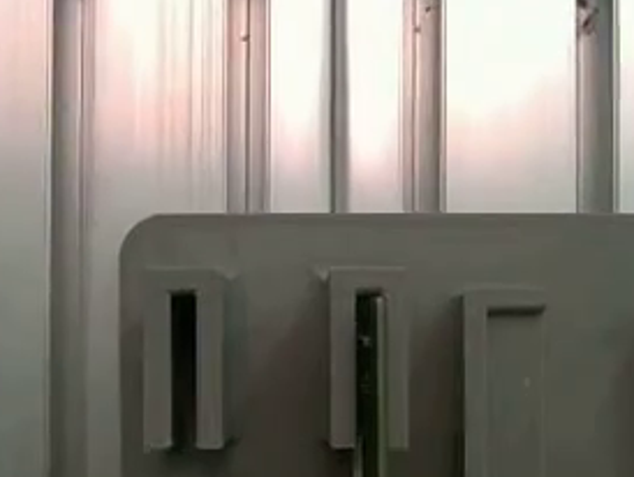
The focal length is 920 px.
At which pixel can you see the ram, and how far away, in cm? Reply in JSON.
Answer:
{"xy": [369, 475], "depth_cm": 17.5}

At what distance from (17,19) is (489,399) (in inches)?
5.35

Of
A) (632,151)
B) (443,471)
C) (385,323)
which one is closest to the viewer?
(385,323)

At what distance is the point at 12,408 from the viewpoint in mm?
202

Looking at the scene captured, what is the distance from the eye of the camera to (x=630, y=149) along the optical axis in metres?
0.22

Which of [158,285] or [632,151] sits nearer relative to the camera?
[158,285]

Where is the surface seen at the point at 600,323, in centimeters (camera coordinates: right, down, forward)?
(6.2, 1.9, 20.0)

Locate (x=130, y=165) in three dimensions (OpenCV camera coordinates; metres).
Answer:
(-0.042, -0.016, 0.212)

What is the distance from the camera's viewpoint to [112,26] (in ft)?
0.71

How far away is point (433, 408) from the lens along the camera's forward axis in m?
0.20

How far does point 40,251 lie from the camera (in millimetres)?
208

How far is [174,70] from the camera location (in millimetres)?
216

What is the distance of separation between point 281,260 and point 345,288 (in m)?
0.03

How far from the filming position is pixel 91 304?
20.7cm

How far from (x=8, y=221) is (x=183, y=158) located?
42 millimetres

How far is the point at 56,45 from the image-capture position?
0.718 feet

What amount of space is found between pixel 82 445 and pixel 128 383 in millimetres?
20

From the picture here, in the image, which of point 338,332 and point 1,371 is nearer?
point 338,332
